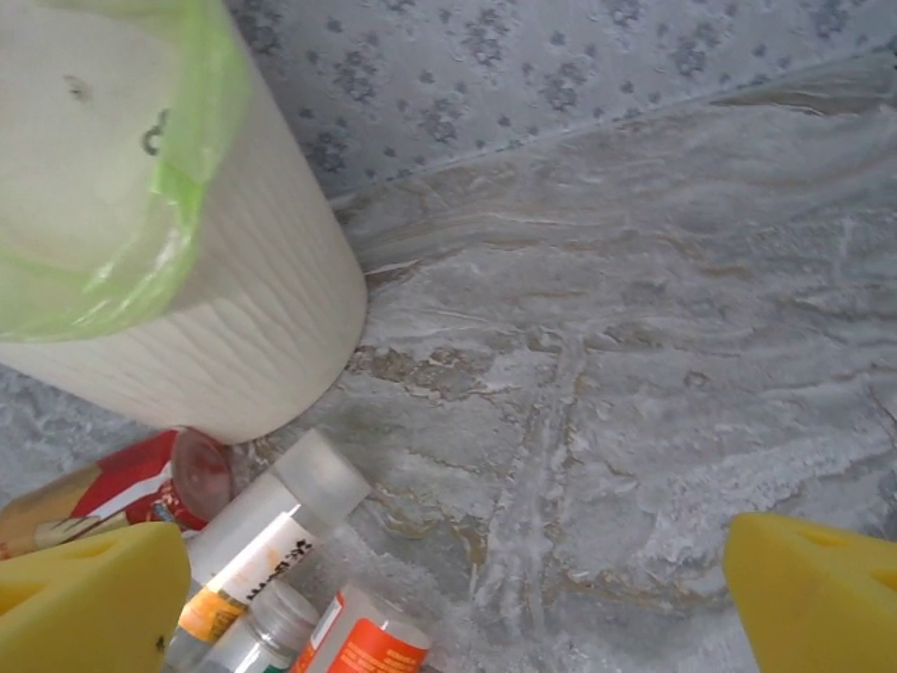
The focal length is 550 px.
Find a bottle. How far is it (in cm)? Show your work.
Pixel: (275, 522)
Edges: (216, 519), (274, 578)
Size in the image = √((274 - 216)² + (578 - 519)²) = 83 px
Physical size ≈ 5.2 cm
Depth = focal length × physical size / size in the image = 550 × 5.2 / 83 = 34.5 cm
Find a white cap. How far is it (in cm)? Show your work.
Pixel: (325, 483)
Edges: (293, 447), (351, 510)
Size in the image = √((351 - 293)² + (510 - 447)²) = 86 px
Physical size ≈ 5.4 cm
Depth = focal length × physical size / size in the image = 550 × 5.4 / 86 = 34.5 cm
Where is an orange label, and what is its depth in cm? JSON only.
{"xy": [210, 613], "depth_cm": 31.1}
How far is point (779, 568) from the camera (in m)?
0.08
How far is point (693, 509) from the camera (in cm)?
31.7
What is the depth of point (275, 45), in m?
0.45
